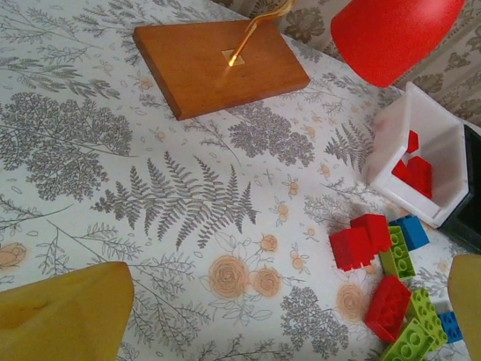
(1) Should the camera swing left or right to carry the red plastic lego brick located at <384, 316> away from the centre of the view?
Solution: Left.
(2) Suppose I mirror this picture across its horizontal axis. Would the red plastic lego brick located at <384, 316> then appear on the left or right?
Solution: Right.
